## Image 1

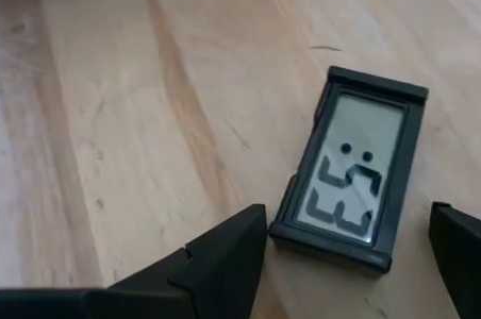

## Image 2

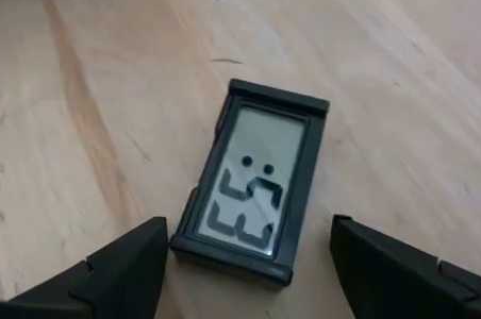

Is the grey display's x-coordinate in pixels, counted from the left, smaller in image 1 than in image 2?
no
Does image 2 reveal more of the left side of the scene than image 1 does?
no
